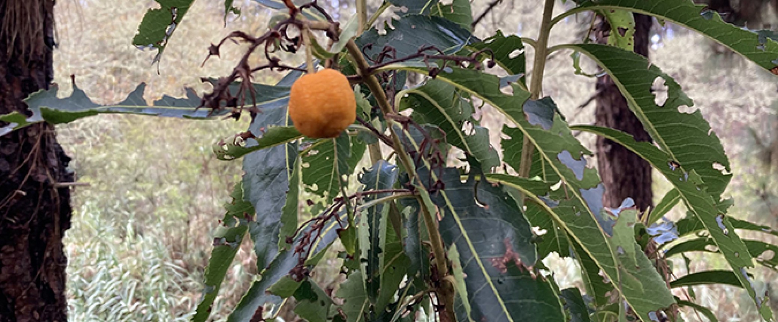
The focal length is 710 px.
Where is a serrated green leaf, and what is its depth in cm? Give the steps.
Location: (89, 107)
Edge pixels: (0, 115), (226, 110)
Apparent size = √((226 − 0)² + (115 − 110)²) = 226 px
True size ≈ 9.7 cm
Distance = focal length × true size / apparent size = 710 × 9.7 / 226 = 30.5 cm
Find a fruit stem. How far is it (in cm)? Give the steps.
Location: (308, 49)
Edge pixels: (305, 24), (311, 73)
Apparent size = √((311 − 305)² + (73 − 24)²) = 49 px
True size ≈ 2.0 cm
Distance = focal length × true size / apparent size = 710 × 2.0 / 49 = 29.0 cm
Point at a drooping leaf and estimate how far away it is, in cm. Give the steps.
Location: (267, 186)
Edge pixels: (261, 268), (272, 110)
Apparent size = √((272 − 261)² + (268 − 110)²) = 158 px
True size ≈ 9.4 cm
Distance = focal length × true size / apparent size = 710 × 9.4 / 158 = 42.2 cm
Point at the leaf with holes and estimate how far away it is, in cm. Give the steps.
Location: (375, 224)
Edge pixels: (370, 300), (380, 160)
Apparent size = √((380 − 370)² + (300 − 160)²) = 140 px
True size ≈ 8.4 cm
Distance = focal length × true size / apparent size = 710 × 8.4 / 140 = 42.6 cm
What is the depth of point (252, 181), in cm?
42.0
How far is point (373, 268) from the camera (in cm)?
41.4
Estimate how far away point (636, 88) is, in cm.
45.8
